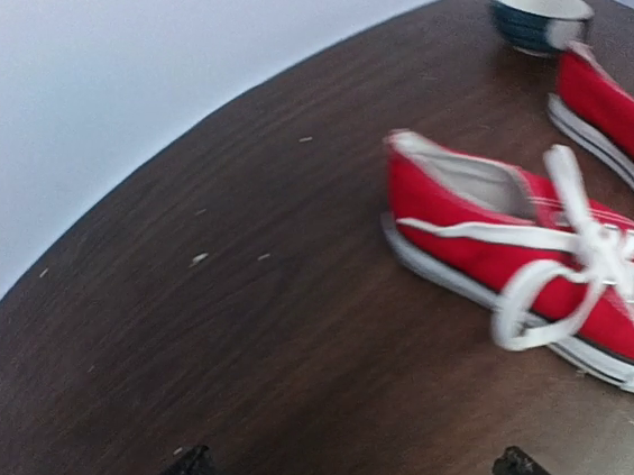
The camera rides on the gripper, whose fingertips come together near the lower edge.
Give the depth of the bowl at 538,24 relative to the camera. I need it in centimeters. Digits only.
28.2
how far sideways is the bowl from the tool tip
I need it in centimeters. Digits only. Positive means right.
17.8
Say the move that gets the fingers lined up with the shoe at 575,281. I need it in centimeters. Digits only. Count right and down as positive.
10.5, -1.9
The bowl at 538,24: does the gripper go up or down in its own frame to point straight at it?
up
